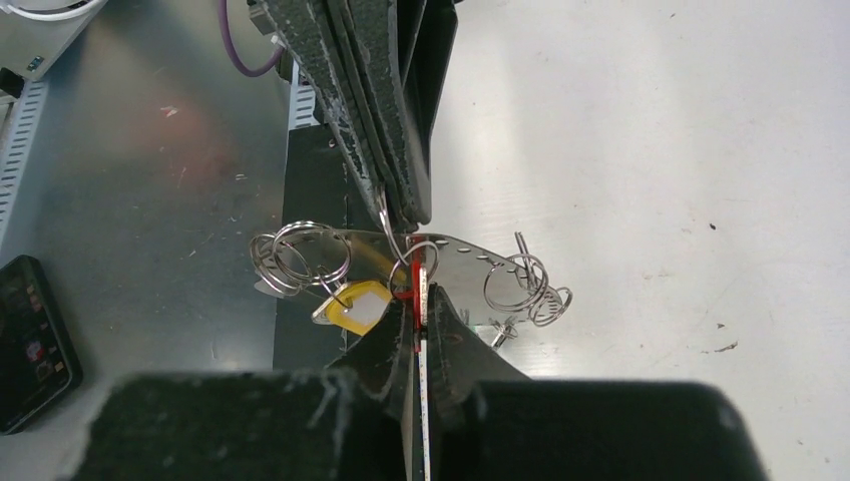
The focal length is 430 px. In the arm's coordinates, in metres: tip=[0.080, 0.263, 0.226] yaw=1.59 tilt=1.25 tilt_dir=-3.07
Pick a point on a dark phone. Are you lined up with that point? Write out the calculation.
Dark phone: pixel (39, 363)
Going straight down, the gripper lands at: (470, 359)
Offset right in the image ≈ -0.400 m
Offset up in the image ≈ 0.004 m
Image right, in the arm's axes = (cos(yaw), sin(yaw)) = (cos(1.59), sin(1.59)) = (-0.019, 1.000)
Image up, in the arm's axes = (-sin(yaw), cos(yaw)) = (-1.000, -0.019)
Move = offset right × image right + offset up × image up = -0.400 × (-0.019, 1.000) + 0.004 × (-1.000, -0.019) = (0.004, -0.400) m
New position = tip + move = (0.080, 0.263) + (0.004, -0.400) = (0.084, -0.137) m
Distance to move = √(0.004² + (-0.400)²) = 0.400 m
Lined up (within 0.02 m)? 0.400 ≥ 0.02, so no
